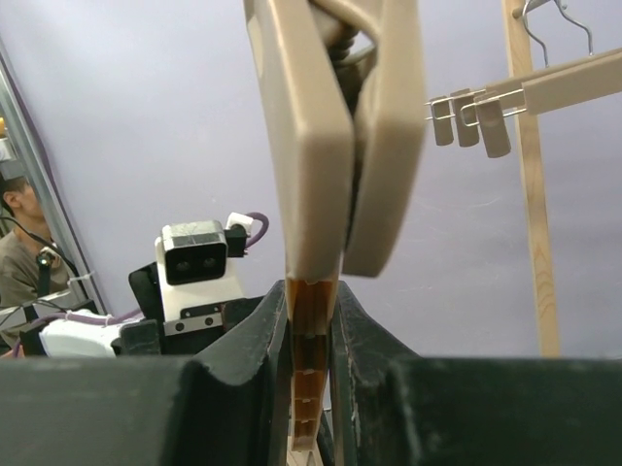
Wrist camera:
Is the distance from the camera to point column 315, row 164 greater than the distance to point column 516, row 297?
no
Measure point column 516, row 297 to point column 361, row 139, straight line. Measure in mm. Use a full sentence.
The estimated distance from point column 361, row 139 to point column 516, row 297 is 777 millimeters.
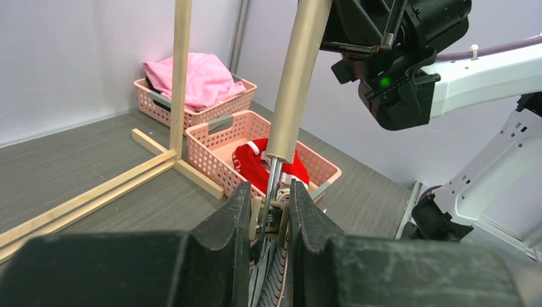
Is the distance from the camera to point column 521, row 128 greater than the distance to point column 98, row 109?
no
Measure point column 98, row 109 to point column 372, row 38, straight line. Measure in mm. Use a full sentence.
The estimated distance from point column 372, row 38 to point column 98, row 109 is 710 millimeters.
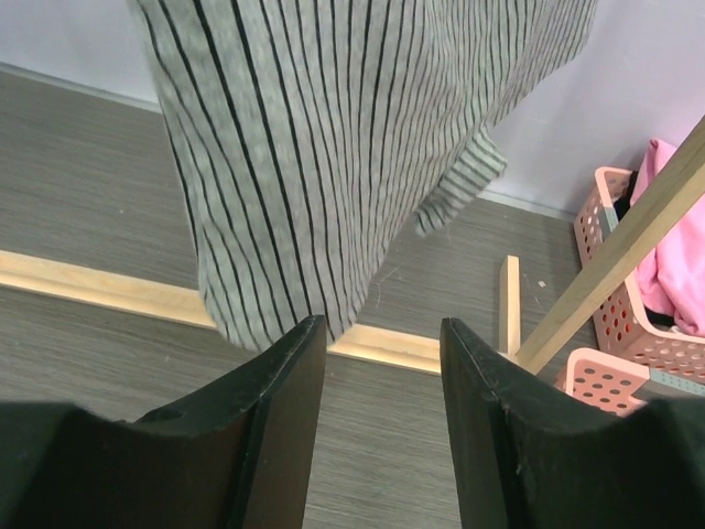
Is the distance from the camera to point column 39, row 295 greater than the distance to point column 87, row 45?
no
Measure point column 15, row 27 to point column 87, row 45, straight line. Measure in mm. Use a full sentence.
The estimated distance from point column 87, row 45 to point column 15, row 27 is 87 millimeters.
